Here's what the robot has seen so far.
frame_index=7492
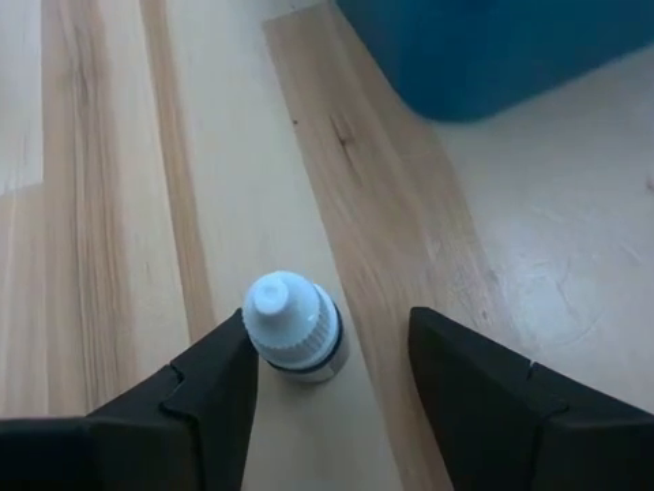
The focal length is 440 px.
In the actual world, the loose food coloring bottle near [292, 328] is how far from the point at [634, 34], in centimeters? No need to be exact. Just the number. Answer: 13
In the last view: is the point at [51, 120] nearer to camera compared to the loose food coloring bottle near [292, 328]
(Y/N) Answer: N
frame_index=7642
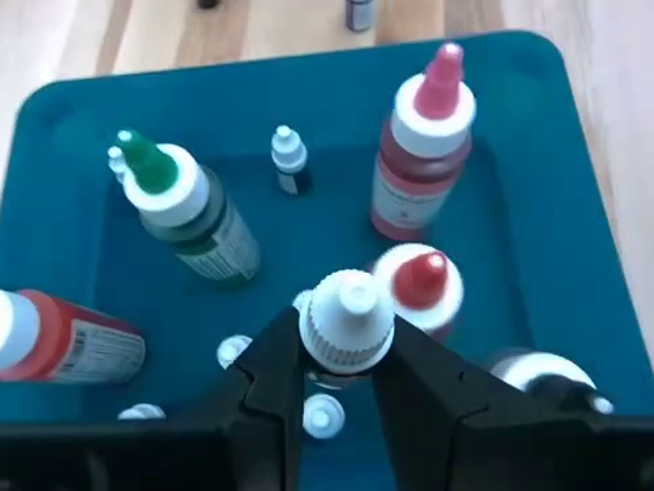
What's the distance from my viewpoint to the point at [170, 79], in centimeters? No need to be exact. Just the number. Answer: 21
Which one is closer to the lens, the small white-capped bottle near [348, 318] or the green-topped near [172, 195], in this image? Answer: small white-capped bottle
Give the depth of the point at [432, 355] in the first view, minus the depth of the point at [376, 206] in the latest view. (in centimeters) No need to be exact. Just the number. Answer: -13
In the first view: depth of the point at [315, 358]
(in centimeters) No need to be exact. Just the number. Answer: 9
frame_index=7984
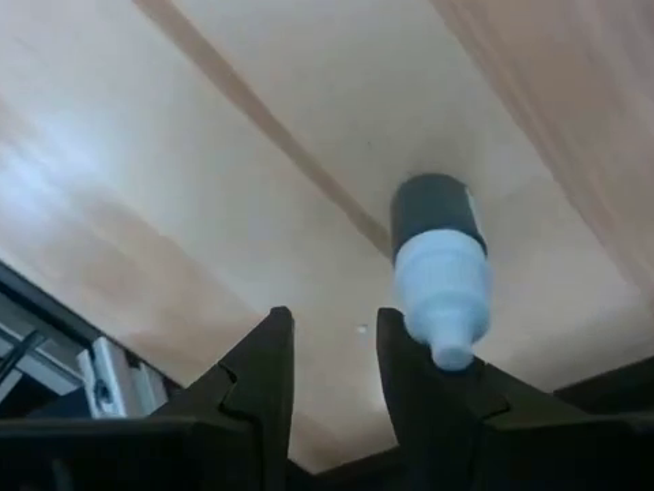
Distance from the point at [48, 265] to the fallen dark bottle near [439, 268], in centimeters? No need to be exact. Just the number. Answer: 12
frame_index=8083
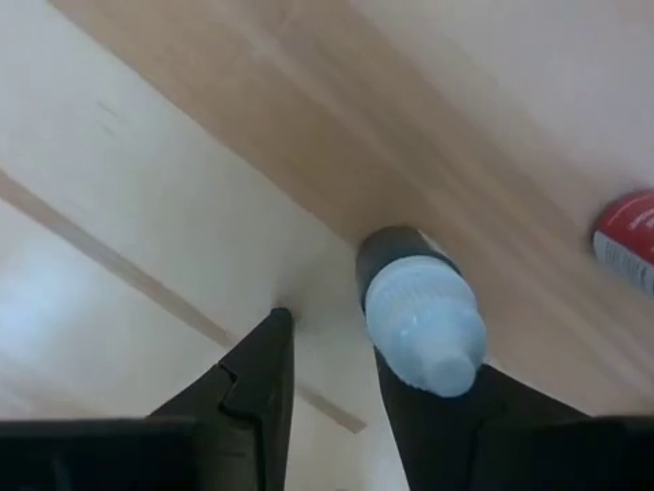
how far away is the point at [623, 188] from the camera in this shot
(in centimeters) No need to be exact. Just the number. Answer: 10
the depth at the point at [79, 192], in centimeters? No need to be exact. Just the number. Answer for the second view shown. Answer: 24
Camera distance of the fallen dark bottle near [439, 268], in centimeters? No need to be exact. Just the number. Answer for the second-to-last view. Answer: 8
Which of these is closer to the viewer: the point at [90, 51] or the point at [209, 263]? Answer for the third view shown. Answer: point at [90, 51]
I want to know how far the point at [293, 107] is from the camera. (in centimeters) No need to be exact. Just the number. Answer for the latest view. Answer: 9
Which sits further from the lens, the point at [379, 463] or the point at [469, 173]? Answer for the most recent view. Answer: point at [379, 463]
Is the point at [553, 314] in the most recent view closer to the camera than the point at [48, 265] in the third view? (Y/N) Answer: Y
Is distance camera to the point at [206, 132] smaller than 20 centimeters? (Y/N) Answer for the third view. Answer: Y
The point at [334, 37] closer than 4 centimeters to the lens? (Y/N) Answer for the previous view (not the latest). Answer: N
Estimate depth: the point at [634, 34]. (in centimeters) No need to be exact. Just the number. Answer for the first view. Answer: 13
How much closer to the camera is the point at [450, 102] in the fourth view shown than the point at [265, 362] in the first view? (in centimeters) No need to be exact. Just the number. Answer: 3
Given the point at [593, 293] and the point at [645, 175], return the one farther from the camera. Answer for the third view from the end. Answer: point at [645, 175]
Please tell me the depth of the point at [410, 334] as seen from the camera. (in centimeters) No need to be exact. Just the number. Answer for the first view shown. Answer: 11
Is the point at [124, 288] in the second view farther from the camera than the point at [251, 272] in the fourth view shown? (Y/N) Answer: Y
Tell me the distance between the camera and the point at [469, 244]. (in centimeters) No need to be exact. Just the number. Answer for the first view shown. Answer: 12
